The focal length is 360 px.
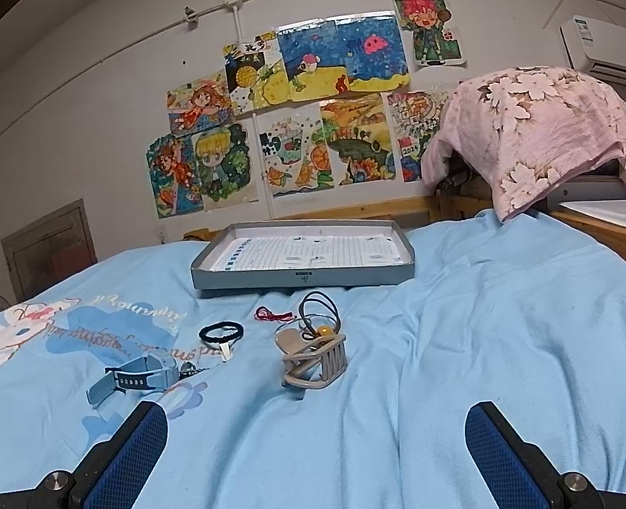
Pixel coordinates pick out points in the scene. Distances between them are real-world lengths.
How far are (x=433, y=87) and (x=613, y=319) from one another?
1.351 meters

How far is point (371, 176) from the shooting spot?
1411mm

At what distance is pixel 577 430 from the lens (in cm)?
15.3

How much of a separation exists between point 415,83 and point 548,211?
966 mm

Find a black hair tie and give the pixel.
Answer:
[221,331]

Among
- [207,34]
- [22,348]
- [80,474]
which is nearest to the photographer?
[80,474]

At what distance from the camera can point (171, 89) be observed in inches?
56.41

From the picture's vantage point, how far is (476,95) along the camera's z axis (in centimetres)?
72.2

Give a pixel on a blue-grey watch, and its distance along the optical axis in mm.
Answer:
[138,376], 322 mm

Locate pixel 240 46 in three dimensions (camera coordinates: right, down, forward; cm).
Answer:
(-31.3, -93.2, 135.8)

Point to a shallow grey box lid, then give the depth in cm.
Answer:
(305, 278), 52.3 cm

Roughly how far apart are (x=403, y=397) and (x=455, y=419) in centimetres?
5.2

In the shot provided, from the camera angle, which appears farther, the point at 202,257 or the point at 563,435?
the point at 202,257

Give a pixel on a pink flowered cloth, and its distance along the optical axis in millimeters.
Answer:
[541, 129], 562 millimeters

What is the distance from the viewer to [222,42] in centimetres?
136.2

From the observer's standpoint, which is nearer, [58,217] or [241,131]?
[241,131]

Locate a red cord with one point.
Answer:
[268,315]

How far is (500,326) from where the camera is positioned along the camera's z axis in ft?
0.898

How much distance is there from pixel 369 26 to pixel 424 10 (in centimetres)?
26.5

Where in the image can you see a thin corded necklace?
(319, 313)

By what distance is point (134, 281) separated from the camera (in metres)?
0.567

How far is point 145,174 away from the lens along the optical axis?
1.531 metres

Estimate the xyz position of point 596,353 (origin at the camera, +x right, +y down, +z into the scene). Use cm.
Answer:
(20.4, 6.2, 18.6)
